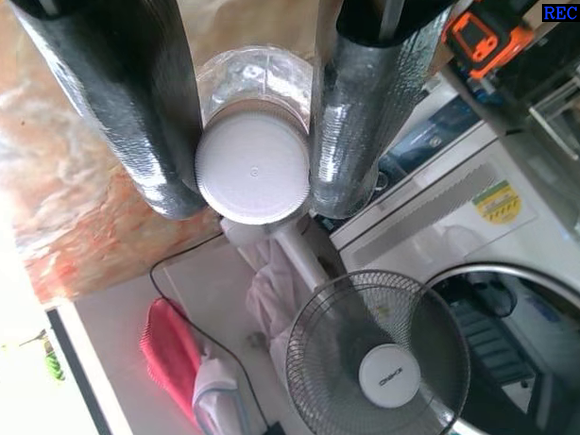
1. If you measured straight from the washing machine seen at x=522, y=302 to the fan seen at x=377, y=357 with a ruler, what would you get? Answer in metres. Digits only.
0.491
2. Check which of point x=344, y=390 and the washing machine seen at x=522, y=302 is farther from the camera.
washing machine seen at x=522, y=302
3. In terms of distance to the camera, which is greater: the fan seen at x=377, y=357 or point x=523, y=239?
point x=523, y=239
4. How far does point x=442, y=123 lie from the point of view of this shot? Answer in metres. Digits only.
0.892
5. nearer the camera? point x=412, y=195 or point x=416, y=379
point x=416, y=379
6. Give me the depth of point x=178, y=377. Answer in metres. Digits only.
0.778
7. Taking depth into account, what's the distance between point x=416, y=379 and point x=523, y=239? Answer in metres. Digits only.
0.405
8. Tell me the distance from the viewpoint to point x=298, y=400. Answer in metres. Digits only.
0.634
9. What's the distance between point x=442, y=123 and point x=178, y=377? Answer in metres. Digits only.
0.810
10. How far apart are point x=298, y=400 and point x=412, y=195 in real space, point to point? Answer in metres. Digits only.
0.563
